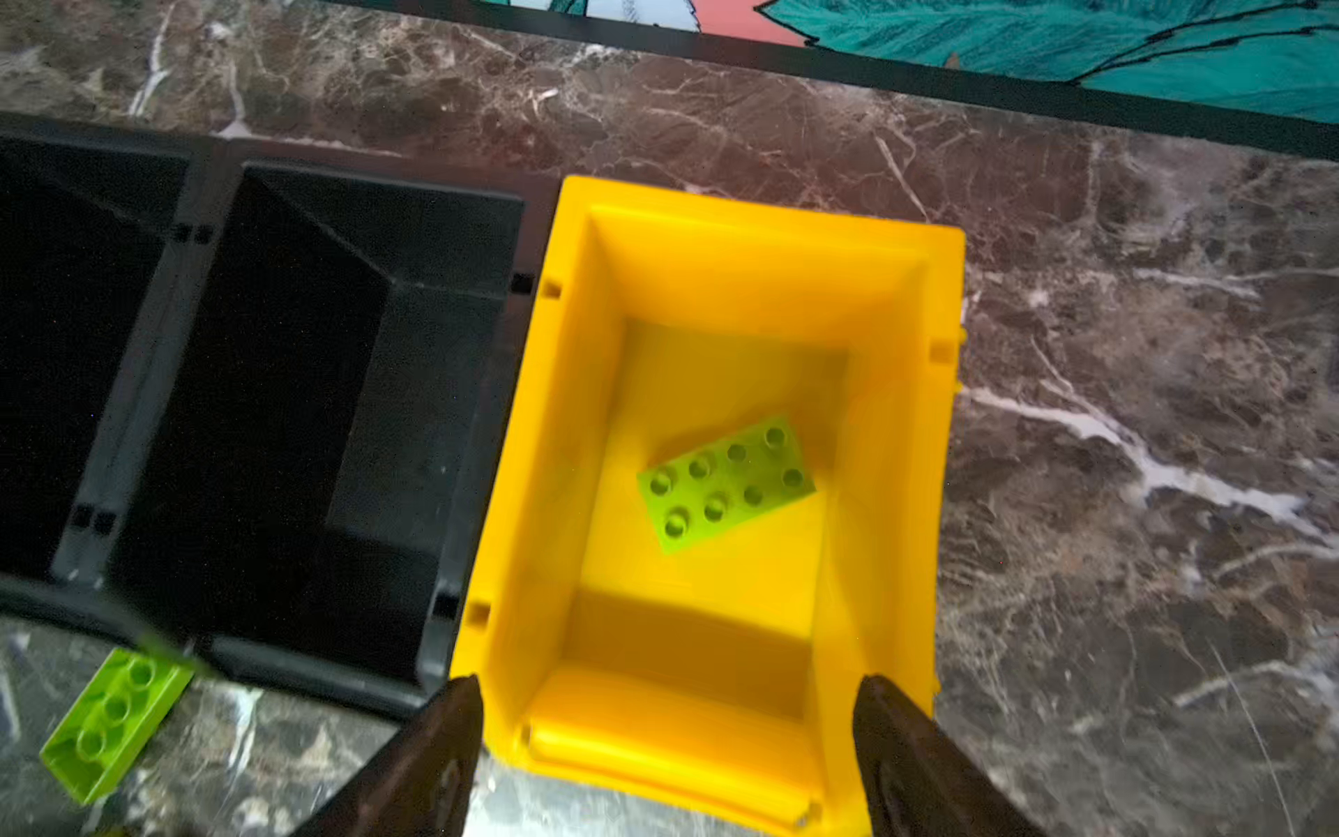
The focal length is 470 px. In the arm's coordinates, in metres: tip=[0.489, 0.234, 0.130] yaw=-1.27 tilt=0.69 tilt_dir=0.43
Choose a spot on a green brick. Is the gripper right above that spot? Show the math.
Green brick: pixel (741, 475)
Spot straight below the gripper: (685, 623)
Offset right in the image ≈ 0.023 m
Offset up in the image ≈ 0.054 m
Image right, in the arm's axes = (cos(yaw), sin(yaw)) = (cos(-1.27), sin(-1.27)) = (0.296, -0.955)
Image up, in the arm's axes = (-sin(yaw), cos(yaw)) = (0.955, 0.296)
Move = offset right × image right + offset up × image up = 0.023 × (0.296, -0.955) + 0.054 × (0.955, 0.296) = (0.058, -0.006) m
Goal = tip + move = (0.489, 0.234) + (0.058, -0.006) = (0.547, 0.228) m
Distance to move = √(0.058² + (-0.006)²) = 0.058 m
Lined up (within 0.02 m)? 0.058 ≥ 0.02, so no
